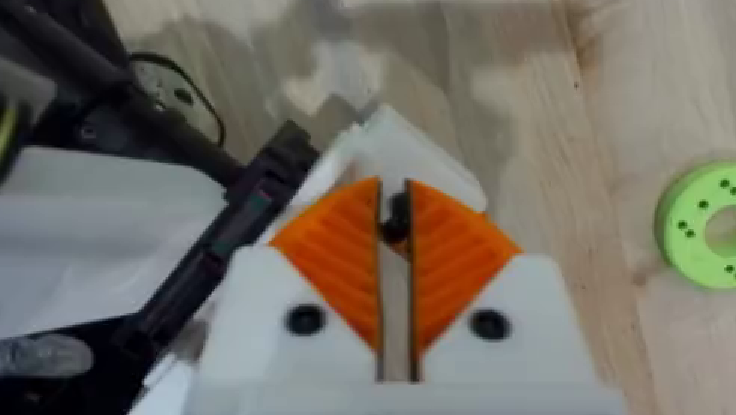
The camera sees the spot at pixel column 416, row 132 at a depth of 212 mm.
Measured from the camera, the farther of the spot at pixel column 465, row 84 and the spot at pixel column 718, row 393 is the spot at pixel column 718, row 393.
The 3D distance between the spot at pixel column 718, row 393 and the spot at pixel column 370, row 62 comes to 373 mm.
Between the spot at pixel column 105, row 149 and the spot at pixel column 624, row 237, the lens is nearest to the spot at pixel column 105, row 149.
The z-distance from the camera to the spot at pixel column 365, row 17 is 359 mm.
